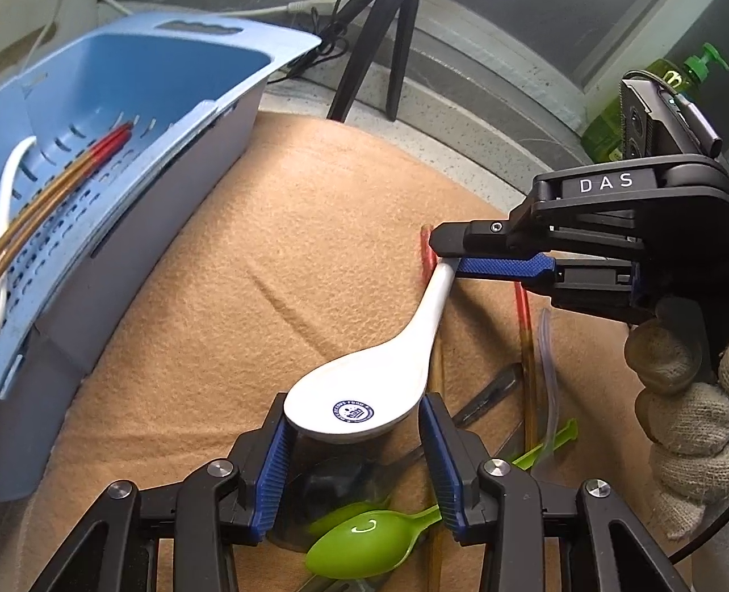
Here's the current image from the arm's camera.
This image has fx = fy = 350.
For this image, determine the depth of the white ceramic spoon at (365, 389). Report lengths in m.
about 0.115 m
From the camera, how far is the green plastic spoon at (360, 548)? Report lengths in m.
about 0.093 m
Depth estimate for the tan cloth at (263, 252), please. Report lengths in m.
about 0.154 m
